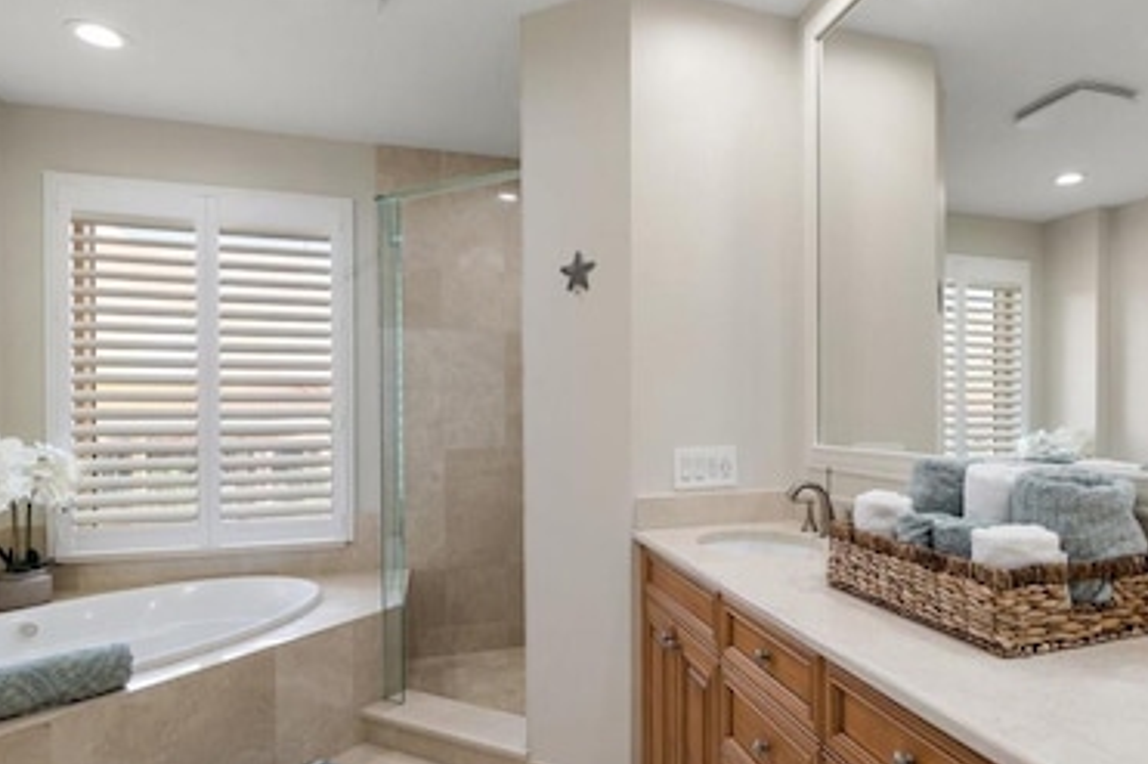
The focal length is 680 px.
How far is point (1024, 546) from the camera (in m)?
1.074
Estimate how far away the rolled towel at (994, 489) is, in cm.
127.8
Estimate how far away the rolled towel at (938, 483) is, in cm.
141.7
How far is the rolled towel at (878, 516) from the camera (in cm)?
137.9
